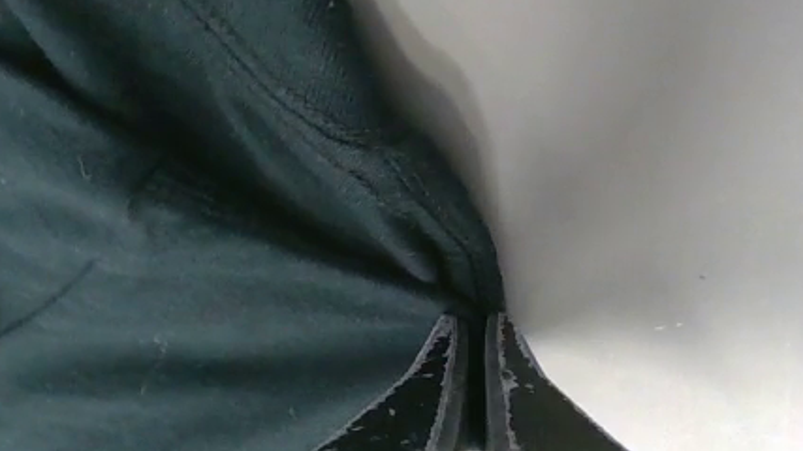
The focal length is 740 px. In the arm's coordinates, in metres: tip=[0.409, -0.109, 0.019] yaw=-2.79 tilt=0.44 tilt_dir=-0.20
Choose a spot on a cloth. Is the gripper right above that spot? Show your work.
Cloth: pixel (183, 245)
Where the gripper would land: (490, 309)
Offset right in the picture ≈ -0.064 m
Offset up in the picture ≈ 0.009 m
Picture right, in the arm's axes = (cos(yaw), sin(yaw)) = (cos(-2.79), sin(-2.79)) = (-0.939, -0.344)
Picture up, in the arm's axes = (-sin(yaw), cos(yaw)) = (0.344, -0.939)
Move = offset right × picture right + offset up × picture up = -0.064 × (-0.939, -0.344) + 0.009 × (0.344, -0.939) = (0.063, 0.014) m
Target = tip + move = (0.409, -0.109) + (0.063, 0.014) = (0.472, -0.095) m
Distance to move = √(0.063² + 0.014²) = 0.065 m
Lined up (within 0.02 m)? 0.065 ≥ 0.02, so no
